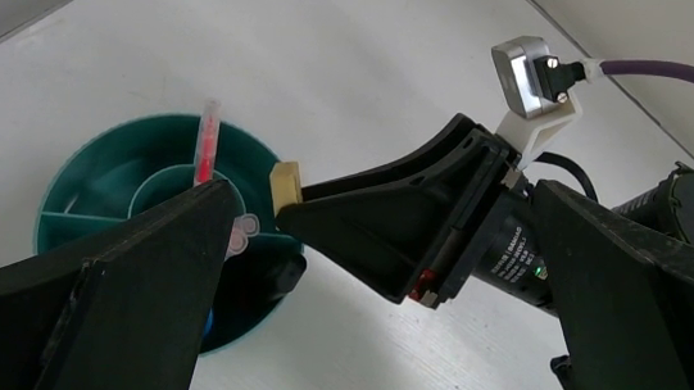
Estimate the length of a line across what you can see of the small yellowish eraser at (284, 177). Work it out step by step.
Actual size ~ 2.5 cm
Opposite edges: (282, 161), (288, 205)
Apparent size = sqrt((288 - 282)**2 + (205 - 161)**2) = 44 px
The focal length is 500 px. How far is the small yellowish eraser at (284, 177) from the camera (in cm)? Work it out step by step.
Depth = focal length * actual size / apparent size = 500 * 2.5 / 44 = 28.4 cm
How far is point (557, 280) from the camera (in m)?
0.13
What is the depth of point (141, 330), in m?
0.10
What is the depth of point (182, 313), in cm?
11.5
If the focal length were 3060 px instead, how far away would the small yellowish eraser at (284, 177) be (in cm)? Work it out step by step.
Depth = focal length * actual size / apparent size = 3060 * 2.5 / 44 = 173.9 cm
